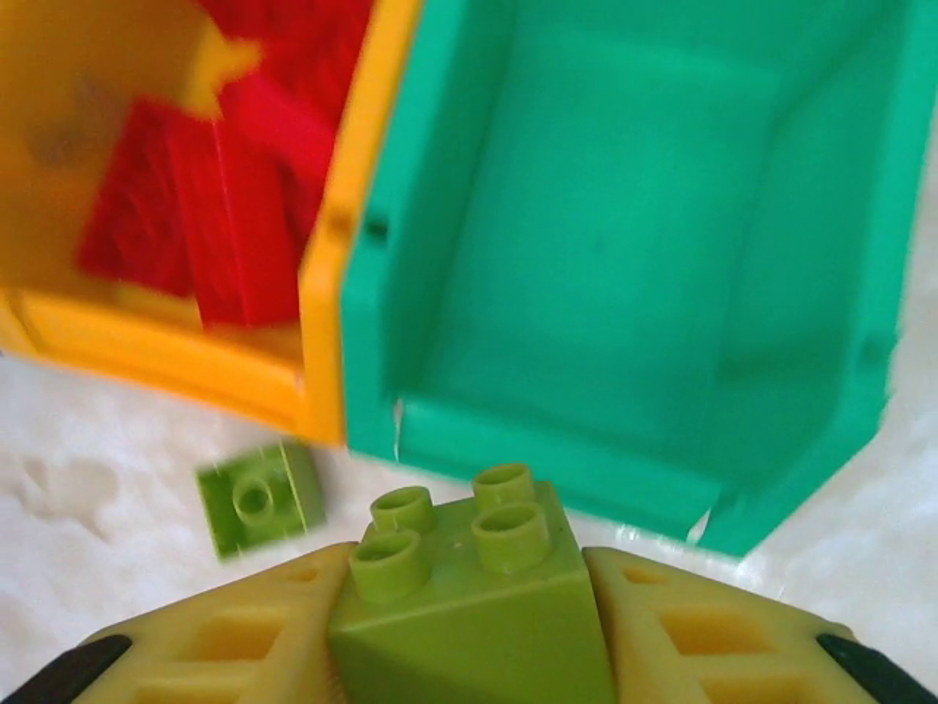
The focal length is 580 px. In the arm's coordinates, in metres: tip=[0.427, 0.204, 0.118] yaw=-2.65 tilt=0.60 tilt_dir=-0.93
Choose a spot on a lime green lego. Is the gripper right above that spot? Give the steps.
Lime green lego: pixel (472, 584)
Where the gripper would land: (473, 576)
Gap right in the image ≈ 0.002 m
Gap up in the image ≈ 0.004 m
Image right, in the arm's axes = (cos(yaw), sin(yaw)) = (cos(-2.65), sin(-2.65)) = (-0.882, -0.472)
Image up, in the arm's axes = (-sin(yaw), cos(yaw)) = (0.472, -0.882)
Move = gap right × image right + gap up × image up = 0.002 × (-0.882, -0.472) + 0.004 × (0.472, -0.882) = (0.000, -0.004) m
New position = tip + move = (0.427, 0.204) + (0.000, -0.004) = (0.427, 0.200) m
Distance to move = √(0.000² + (-0.004)²) = 0.004 m
Lined up (within 0.02 m)? 0.004 < 0.02, so yes
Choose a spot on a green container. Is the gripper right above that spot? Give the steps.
Green container: pixel (630, 250)
Where the gripper would land: (473, 576)
Gap right in the image ≈ 0.047 m
Gap up in the image ≈ 0.088 m
Image right, in the arm's axes = (cos(yaw), sin(yaw)) = (cos(-2.65), sin(-2.65)) = (-0.882, -0.472)
Image up, in the arm's axes = (-sin(yaw), cos(yaw)) = (0.472, -0.882)
Move = gap right × image right + gap up × image up = 0.047 × (-0.882, -0.472) + 0.088 × (0.472, -0.882) = (0.000, -0.100) m
New position = tip + move = (0.427, 0.204) + (0.000, -0.100) = (0.427, 0.104) m
Distance to move = √(0.000² + (-0.100)²) = 0.100 m
Lined up (within 0.02 m)? 0.100 ≥ 0.02, so no
